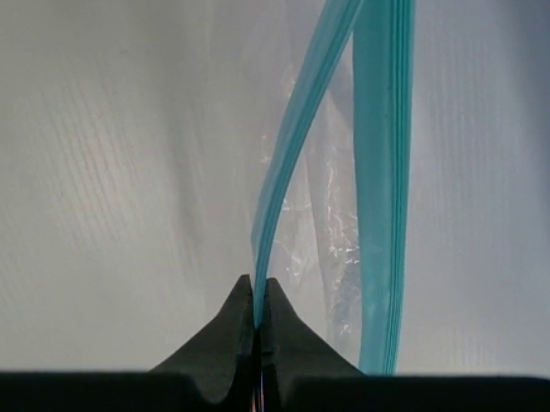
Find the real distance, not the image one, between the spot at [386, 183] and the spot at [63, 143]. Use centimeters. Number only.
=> 18
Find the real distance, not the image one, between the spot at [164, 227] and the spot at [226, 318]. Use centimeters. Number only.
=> 18
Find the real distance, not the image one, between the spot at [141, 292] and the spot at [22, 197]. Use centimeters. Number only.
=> 9
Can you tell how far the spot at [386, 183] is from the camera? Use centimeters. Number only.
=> 29
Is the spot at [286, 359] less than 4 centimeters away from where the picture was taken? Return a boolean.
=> False
